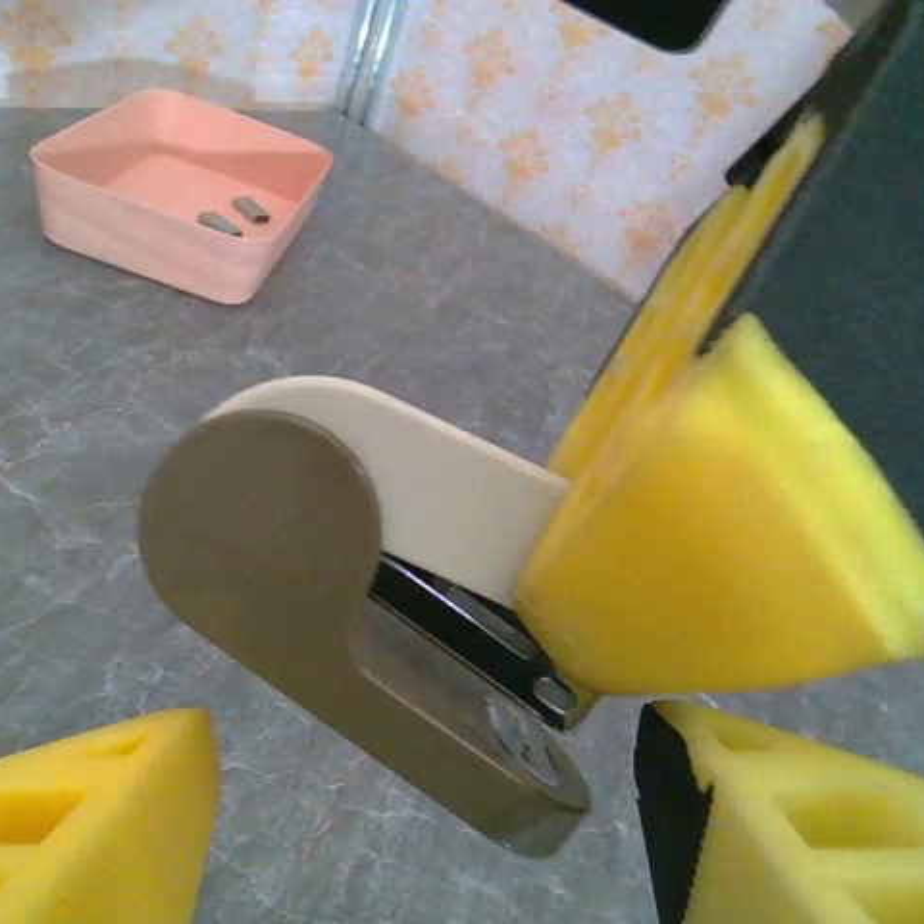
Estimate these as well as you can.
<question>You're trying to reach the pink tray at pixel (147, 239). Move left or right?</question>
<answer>left</answer>
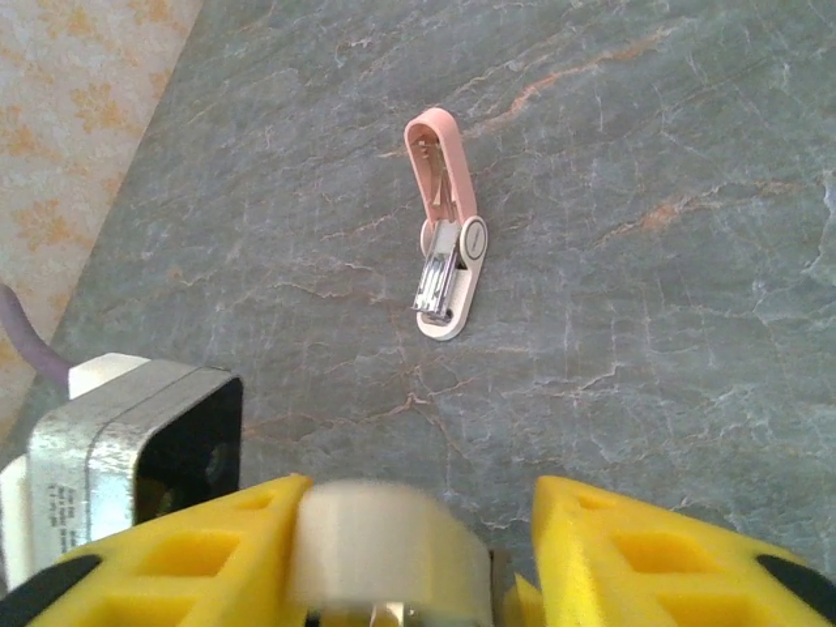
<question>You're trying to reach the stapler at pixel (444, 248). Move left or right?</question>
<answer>right</answer>
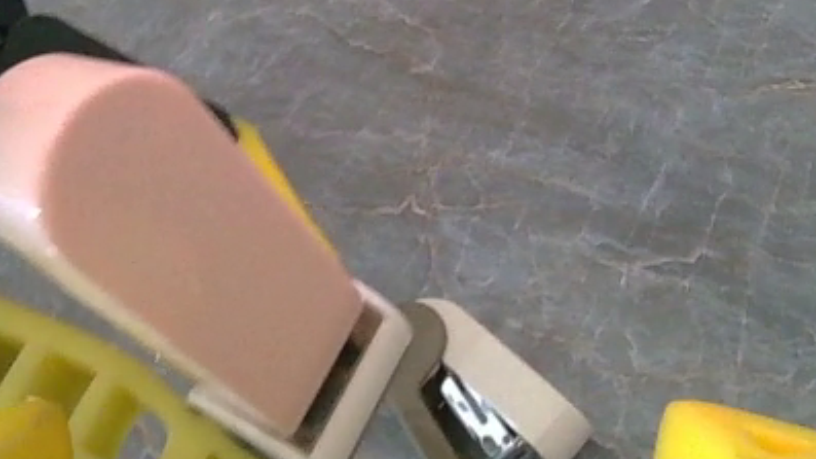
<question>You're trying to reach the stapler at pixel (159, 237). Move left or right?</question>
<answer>left</answer>
